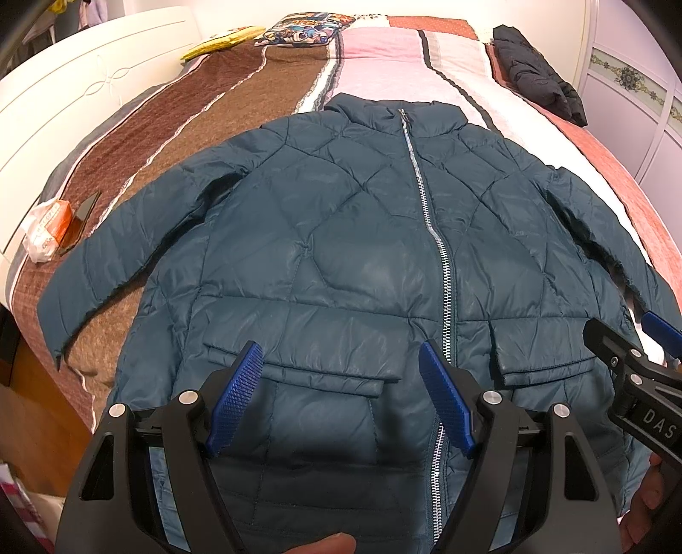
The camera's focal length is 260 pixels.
The jacket at 342,238 and the bed at 374,56: distance, in centimetres? Roughly is fine. Digits only.
110
What is the distance between the camera and the point at 392,165, in centimetres? Roughly is fine. Digits only.
29
From the camera's viewpoint, is the bed at 374,56 closer in than the point at 452,351?
no
How far does the jacket at 342,238 lie from the point of view of this shot, in centimetres? Roughly is fine. Digits only.
21
what's the real distance the point at 452,351 to the point at 210,433
Give it in centimetres. Roughly is fine. Digits only.
17
For this image, determine the depth of the point at 541,293. Give it in centimetres. Roughly is fine. Digits only.
19
Has the point at 210,433 got more than 4 centimeters of space between it and the camera?
yes
